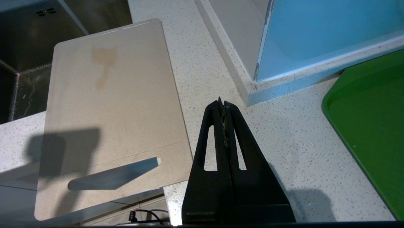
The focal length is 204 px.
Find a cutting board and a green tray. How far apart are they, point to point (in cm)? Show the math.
Cutting board: at (107, 110), depth: about 38.2 cm
Green tray: at (372, 127), depth: about 31.4 cm
Offset in the image plane: about 44.6 cm
Depth offset = 38.2 - 31.4 = 6.8 cm
Total distance = sqrt(offset in the image plane^2 + depth offset^2) = sqrt(44.6^2 + 6.8^2) = 45.1 cm
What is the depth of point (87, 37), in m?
0.477
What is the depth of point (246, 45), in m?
0.300
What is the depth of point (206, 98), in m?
0.373
